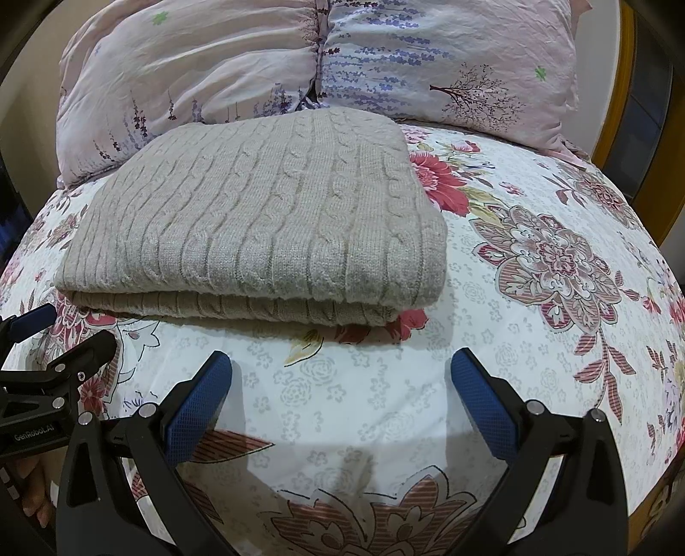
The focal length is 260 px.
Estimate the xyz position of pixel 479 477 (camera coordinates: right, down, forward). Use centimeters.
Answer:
(5.9, 8.5, 7.7)

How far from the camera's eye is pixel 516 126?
0.890ft

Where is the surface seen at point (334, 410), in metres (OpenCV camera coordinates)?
(-0.003, 0.054, 0.098)

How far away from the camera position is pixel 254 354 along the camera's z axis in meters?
0.113

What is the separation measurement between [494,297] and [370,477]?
112 millimetres

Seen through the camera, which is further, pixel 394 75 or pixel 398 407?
pixel 394 75

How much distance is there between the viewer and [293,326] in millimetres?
124

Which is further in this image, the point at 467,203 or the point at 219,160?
the point at 467,203

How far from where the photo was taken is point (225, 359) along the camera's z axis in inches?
4.06

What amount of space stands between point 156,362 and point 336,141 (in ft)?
0.550

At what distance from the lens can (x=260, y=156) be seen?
145 millimetres

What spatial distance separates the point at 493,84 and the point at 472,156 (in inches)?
5.08

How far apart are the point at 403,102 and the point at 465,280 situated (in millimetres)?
271

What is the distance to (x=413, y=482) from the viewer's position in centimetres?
7.9

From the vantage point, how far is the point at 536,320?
0.120 meters

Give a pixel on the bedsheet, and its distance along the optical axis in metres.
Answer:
(535, 278), 0.141 metres

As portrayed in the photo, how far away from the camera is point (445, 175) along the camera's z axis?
0.216 m

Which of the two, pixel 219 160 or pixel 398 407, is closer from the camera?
pixel 398 407
